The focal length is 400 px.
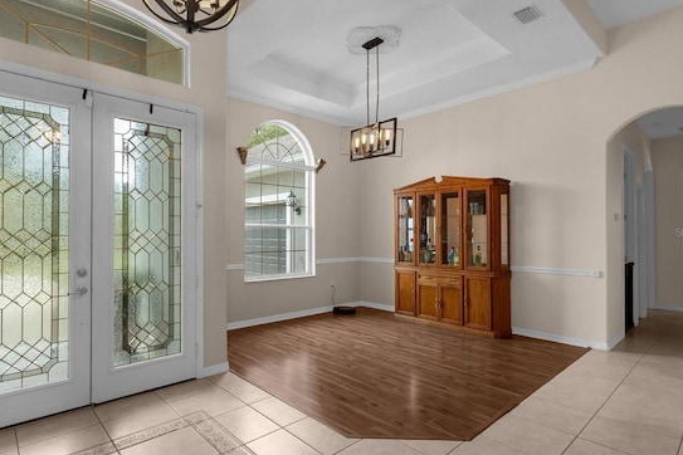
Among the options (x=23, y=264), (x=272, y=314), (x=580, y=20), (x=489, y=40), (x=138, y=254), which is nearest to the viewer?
(x=23, y=264)

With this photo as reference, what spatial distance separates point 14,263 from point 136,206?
3.00 feet

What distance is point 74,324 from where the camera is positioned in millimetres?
2884

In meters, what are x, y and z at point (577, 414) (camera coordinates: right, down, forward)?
(1.73, 1.37, 3.02)

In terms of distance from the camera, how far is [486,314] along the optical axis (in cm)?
519

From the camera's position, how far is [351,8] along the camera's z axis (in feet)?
11.7

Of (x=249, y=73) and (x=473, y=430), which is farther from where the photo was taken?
(x=249, y=73)

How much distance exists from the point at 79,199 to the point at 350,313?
4.43 metres

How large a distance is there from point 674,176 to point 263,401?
779 centimetres

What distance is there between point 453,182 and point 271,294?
3.07 m

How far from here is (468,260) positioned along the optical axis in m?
5.43

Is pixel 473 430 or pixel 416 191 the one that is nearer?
pixel 473 430

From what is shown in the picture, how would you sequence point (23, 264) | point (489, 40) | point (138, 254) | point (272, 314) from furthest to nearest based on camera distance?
point (272, 314) > point (489, 40) > point (138, 254) > point (23, 264)

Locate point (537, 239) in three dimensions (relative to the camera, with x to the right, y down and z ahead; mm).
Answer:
(2465, 153, 5184)

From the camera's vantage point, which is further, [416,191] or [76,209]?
[416,191]

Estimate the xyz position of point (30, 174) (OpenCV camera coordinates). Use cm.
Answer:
(-221, -38, 274)

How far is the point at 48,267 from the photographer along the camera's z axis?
2.80m

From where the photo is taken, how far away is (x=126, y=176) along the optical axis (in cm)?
319

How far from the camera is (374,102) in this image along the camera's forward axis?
6.14 metres

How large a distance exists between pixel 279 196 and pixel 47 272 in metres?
3.69

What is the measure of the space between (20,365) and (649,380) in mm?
5134

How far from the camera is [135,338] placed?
322cm

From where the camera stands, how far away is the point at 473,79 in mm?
5256
